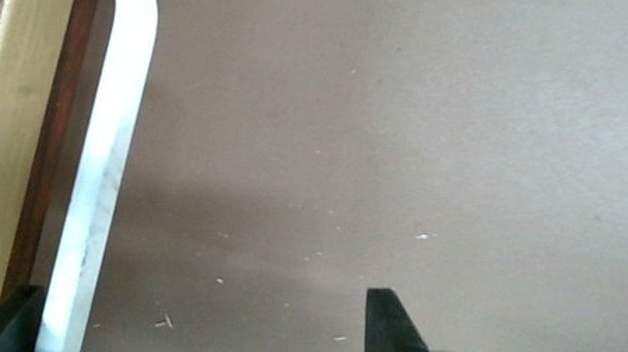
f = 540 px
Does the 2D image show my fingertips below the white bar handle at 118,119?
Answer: yes
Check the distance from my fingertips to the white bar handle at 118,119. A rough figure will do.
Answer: 7 centimeters
